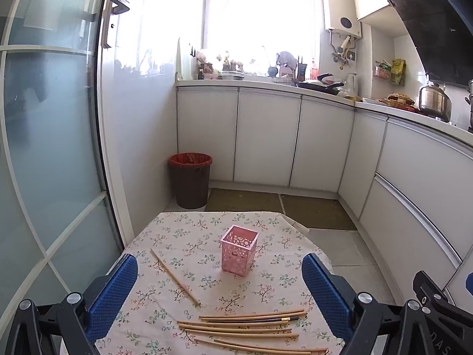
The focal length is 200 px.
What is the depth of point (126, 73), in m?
0.611
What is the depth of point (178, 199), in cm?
127.2
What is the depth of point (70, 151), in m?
0.337
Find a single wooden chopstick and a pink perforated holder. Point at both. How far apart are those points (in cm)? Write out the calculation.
Single wooden chopstick: at (174, 278), depth: about 47.7 cm
Pink perforated holder: at (239, 250), depth: about 45.6 cm
Gap across the image: about 17.9 cm
Depth gap = 47.7 - 45.6 = 2.1 cm
Distance = sqrt(gap across the image^2 + depth gap^2) = sqrt(17.9^2 + 2.1^2) = 18.0 cm
